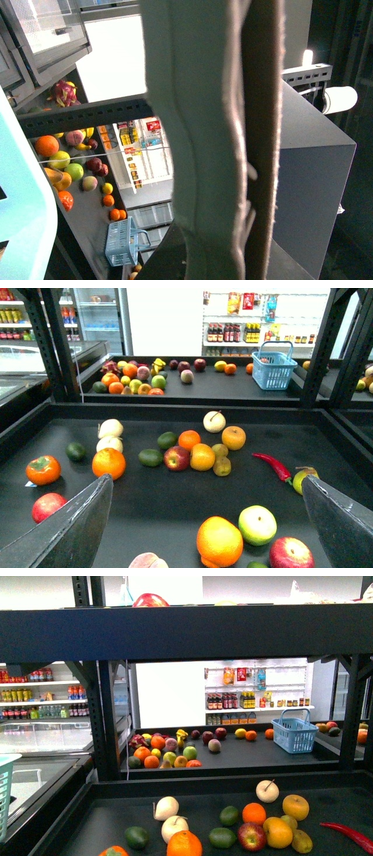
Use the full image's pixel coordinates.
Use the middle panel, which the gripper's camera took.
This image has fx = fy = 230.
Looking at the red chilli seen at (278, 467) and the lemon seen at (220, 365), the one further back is the lemon.
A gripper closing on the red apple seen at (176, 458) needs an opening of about 3.1 in.
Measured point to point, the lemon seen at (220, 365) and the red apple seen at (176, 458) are 41.6 in apart.
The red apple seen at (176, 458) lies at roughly 27.9 in from the camera.
